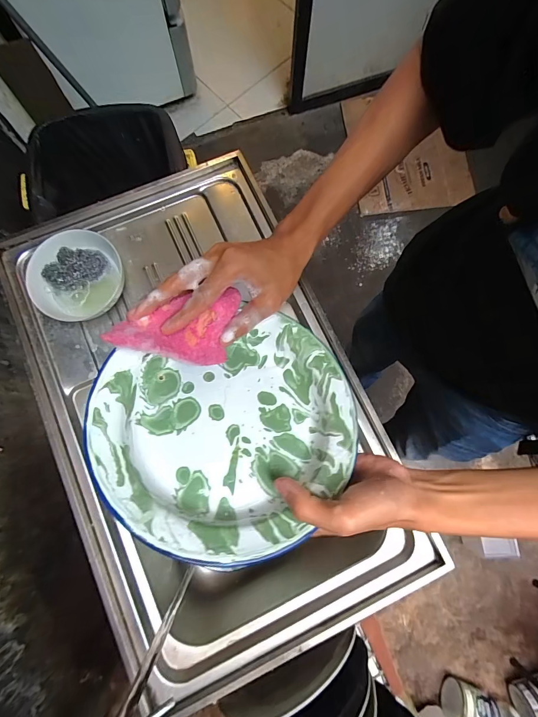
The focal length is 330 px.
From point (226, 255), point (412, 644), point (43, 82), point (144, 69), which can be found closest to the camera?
point (226, 255)

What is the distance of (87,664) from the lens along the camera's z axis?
0.47 m

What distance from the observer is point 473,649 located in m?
1.17

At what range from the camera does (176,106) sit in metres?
1.44

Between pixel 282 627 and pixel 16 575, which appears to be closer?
pixel 16 575

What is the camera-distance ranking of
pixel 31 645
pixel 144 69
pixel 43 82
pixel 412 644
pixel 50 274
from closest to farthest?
pixel 31 645, pixel 50 274, pixel 43 82, pixel 412 644, pixel 144 69

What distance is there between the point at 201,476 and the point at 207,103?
1.70 m

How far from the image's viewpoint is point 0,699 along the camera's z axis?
340 mm

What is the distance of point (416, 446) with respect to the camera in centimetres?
70.4

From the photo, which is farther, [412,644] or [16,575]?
[412,644]

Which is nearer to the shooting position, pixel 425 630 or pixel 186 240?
pixel 186 240

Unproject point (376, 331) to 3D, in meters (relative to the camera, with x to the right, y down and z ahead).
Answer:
(0.201, -0.051, 0.621)

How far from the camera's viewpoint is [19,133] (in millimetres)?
878

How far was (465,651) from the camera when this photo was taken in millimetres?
1163

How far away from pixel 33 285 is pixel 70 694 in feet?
1.85

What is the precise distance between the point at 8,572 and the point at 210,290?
43.8 cm

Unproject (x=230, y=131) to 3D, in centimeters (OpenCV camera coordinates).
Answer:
(-17.0, -101.5, 148.6)

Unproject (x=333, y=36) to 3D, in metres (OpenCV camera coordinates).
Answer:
(0.255, -1.268, 1.309)

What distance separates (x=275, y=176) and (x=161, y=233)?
3.540 ft

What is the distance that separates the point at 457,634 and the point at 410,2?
2.36 meters

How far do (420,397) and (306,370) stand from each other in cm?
38.2

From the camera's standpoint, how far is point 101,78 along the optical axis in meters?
1.36

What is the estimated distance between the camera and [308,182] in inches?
58.89
